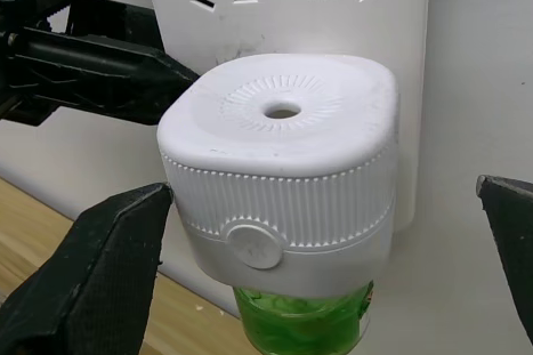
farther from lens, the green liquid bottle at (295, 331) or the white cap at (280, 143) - The green liquid bottle
